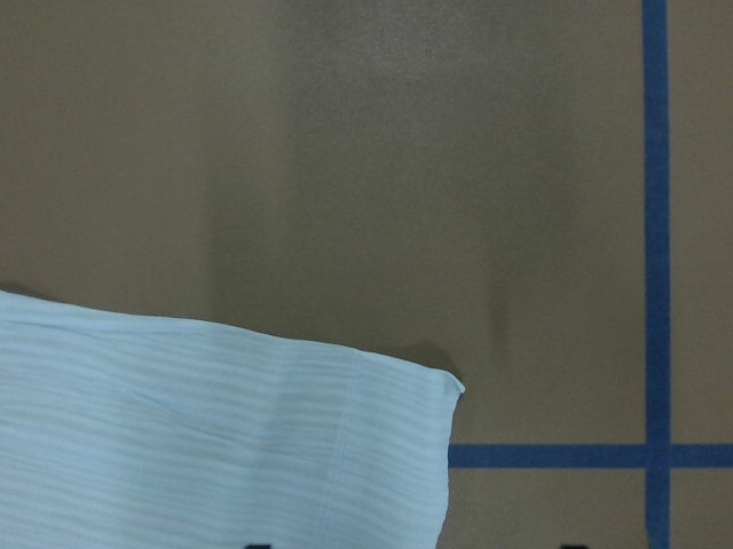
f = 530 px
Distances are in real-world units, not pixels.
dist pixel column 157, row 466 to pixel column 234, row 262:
9.2 centimetres.
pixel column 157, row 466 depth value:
22.4 centimetres.
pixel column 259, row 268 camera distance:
22.4 centimetres.
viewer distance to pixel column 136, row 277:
22.7 centimetres.
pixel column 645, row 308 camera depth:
21.7 centimetres.
